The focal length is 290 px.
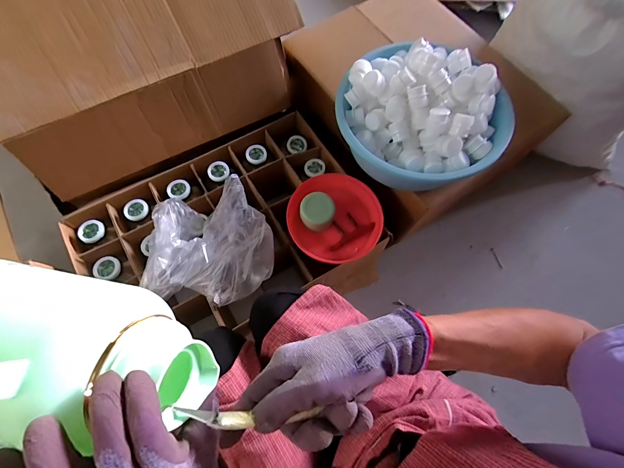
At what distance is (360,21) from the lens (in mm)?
1008

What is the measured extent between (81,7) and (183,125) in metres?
0.315

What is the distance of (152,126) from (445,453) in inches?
34.22

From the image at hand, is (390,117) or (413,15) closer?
(390,117)

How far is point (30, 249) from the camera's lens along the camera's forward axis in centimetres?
85.6

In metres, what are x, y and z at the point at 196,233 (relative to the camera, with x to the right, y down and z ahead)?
(-0.286, -0.001, 0.731)

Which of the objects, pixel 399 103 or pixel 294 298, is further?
pixel 399 103

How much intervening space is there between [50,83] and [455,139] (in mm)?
783

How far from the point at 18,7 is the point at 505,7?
7.287 ft

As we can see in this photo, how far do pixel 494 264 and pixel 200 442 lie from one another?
3.840 ft

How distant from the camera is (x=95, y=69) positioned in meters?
0.504

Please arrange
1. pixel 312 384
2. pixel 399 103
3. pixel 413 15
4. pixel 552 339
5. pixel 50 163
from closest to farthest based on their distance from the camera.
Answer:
pixel 312 384 < pixel 552 339 < pixel 399 103 < pixel 50 163 < pixel 413 15

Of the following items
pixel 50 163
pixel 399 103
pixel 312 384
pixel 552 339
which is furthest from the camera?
pixel 50 163

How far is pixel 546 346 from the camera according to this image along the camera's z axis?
10.77 inches

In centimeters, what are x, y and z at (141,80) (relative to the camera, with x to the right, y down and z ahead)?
(-30.5, -27.5, 52.6)

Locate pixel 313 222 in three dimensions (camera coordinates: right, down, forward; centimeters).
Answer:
(0.3, -2.8, 73.2)

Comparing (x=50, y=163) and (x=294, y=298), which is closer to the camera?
(x=294, y=298)

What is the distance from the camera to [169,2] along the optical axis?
0.523m

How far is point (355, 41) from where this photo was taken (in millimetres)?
1062

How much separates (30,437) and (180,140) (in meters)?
0.774

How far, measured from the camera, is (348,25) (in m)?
1.049

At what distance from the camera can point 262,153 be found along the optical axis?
0.850m

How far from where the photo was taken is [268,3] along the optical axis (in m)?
0.563
